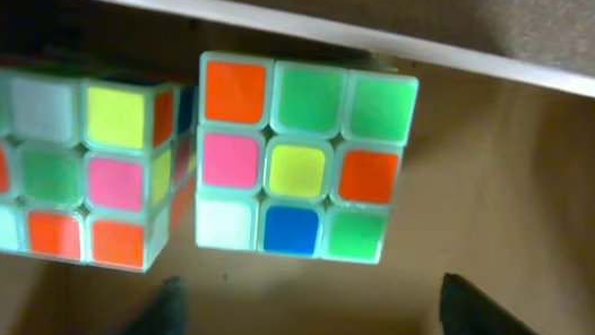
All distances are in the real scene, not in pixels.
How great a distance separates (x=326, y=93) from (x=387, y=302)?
0.134 metres

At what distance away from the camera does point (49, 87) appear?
96 mm

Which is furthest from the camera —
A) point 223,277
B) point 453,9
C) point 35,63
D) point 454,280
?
point 223,277

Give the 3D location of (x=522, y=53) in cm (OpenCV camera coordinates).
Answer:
(9.1, -4.6, 14.5)

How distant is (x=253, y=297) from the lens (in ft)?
0.616

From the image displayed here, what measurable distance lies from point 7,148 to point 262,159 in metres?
0.071

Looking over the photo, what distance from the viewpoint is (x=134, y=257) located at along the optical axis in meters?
0.112

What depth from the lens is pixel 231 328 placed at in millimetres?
195

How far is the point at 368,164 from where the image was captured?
10.3 centimetres

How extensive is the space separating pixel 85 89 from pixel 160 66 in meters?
0.057

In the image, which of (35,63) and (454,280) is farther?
(35,63)

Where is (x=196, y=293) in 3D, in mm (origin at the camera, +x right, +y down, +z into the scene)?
(-51, 64, 187)

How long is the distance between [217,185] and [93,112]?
38mm

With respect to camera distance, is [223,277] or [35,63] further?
[223,277]

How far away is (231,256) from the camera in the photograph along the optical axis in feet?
0.589

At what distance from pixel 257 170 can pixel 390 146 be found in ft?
0.123

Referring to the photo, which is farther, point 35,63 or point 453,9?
point 453,9

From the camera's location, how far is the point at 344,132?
0.328 ft

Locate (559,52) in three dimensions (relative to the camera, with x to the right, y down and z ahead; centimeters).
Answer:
(10.6, -4.7, 14.5)

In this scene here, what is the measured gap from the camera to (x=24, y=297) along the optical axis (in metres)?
0.156

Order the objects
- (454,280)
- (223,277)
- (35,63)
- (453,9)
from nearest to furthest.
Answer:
(454,280) < (35,63) < (453,9) < (223,277)

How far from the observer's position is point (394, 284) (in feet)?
0.605

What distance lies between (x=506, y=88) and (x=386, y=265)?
9.7 cm
